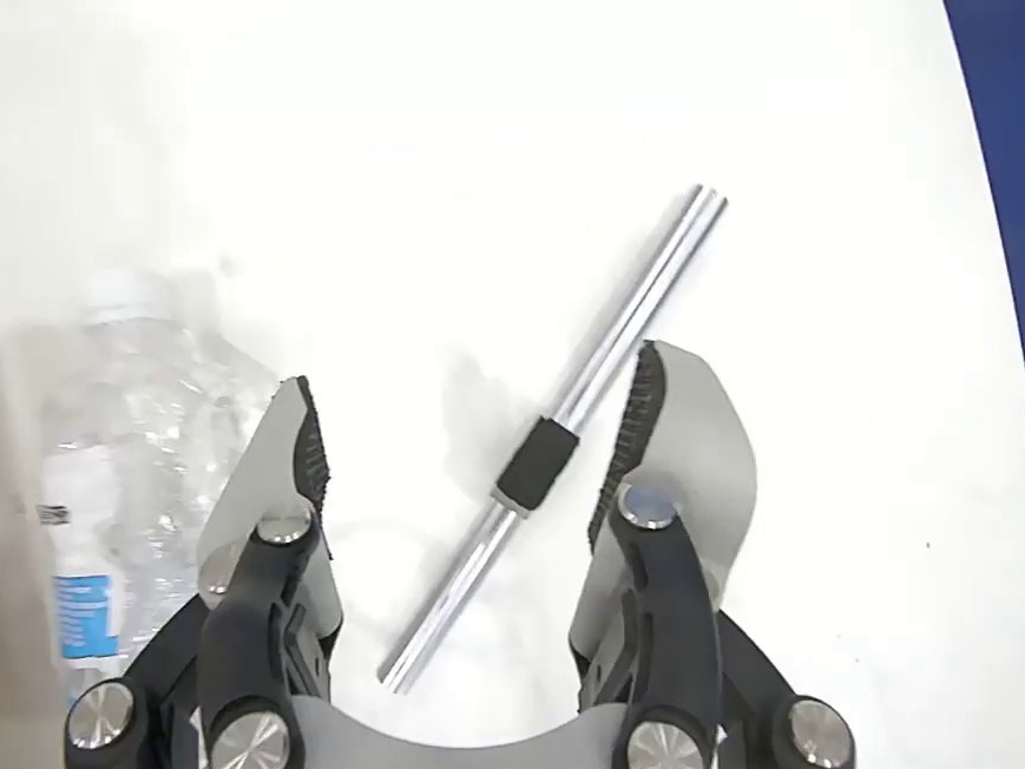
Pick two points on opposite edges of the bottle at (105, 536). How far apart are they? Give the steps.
Real size ≈ 12.4 cm
Opposite edges: (61, 666), (179, 325)
Size in pixels = √((179 - 61)² + (666 - 325)²) = 361 px
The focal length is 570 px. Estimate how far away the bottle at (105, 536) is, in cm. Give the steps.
Distance = focal length · real size / size in pixels = 570 · 12.4 / 361 = 19.6 cm
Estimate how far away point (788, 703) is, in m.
0.070
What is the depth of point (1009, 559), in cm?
20.9
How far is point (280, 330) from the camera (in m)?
0.232
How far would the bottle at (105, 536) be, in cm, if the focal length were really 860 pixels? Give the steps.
Distance = focal length · real size / size in pixels = 860 · 12.4 / 361 = 29.5 cm
